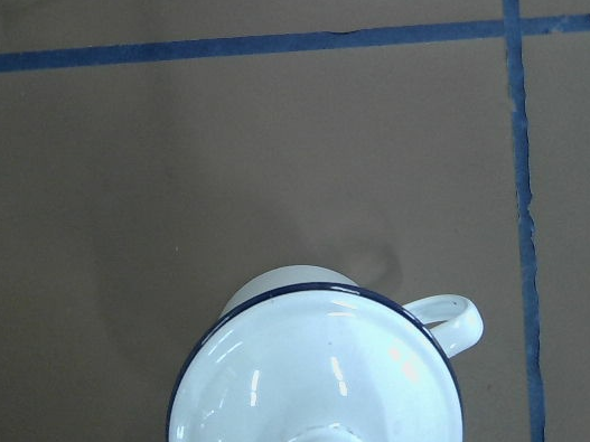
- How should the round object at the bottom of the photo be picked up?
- Take hold of it gently by its looped part and avoid knocking the glossy coating.
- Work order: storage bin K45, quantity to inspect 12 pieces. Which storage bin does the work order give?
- The work order gives storage bin K45.
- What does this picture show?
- A shiny white enamel-looking vessel with a dark blue rim and a side handle sits on a brownish-grey surface marked with strips of blue tape.
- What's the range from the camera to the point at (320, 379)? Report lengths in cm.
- 16.6 centimeters
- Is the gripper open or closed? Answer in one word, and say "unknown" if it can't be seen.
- Unknown
